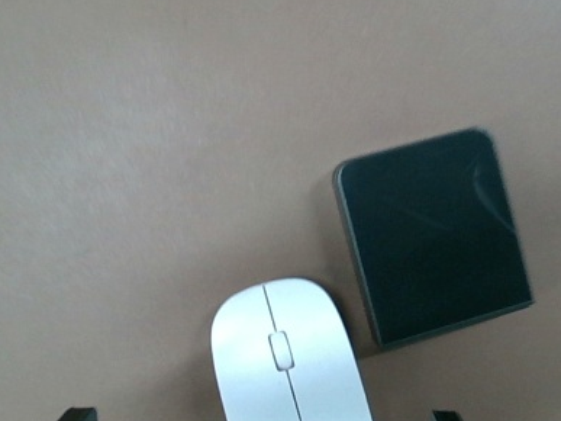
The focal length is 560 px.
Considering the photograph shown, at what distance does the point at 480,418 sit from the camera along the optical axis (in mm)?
260

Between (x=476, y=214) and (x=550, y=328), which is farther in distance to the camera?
(x=550, y=328)

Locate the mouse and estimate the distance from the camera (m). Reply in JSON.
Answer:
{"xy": [296, 405], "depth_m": 0.224}

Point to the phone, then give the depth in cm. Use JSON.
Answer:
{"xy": [435, 235], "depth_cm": 23.9}

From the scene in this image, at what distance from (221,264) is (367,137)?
8.7cm

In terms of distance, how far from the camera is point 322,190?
253 millimetres

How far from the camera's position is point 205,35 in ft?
0.816

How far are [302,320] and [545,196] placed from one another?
13.3 centimetres

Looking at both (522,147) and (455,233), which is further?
(522,147)

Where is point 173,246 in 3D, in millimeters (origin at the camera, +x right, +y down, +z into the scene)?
(-47, 16, 248)

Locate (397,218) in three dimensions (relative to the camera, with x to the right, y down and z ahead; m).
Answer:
(0.050, 0.003, 0.238)

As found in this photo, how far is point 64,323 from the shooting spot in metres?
0.244

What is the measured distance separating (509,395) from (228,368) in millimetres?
136

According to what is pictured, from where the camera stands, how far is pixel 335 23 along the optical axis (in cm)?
25.3

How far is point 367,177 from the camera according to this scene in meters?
0.237

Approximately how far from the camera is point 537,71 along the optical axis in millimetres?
261

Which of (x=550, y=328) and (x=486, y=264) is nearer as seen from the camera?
(x=486, y=264)

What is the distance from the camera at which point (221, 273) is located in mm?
250

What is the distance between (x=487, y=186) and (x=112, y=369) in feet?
0.595
